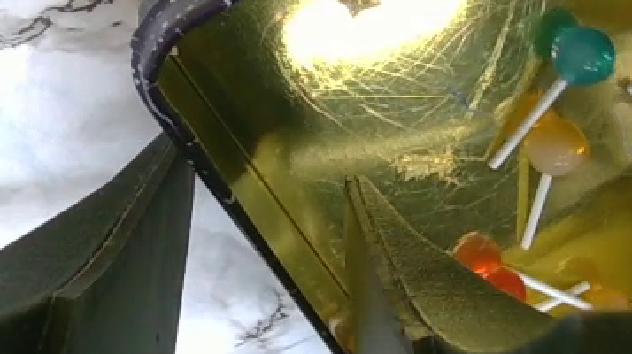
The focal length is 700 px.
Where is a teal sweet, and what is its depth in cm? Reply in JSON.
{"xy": [554, 22], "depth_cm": 16.2}
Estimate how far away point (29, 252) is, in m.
0.09
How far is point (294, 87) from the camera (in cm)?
15.7
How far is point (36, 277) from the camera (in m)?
0.08
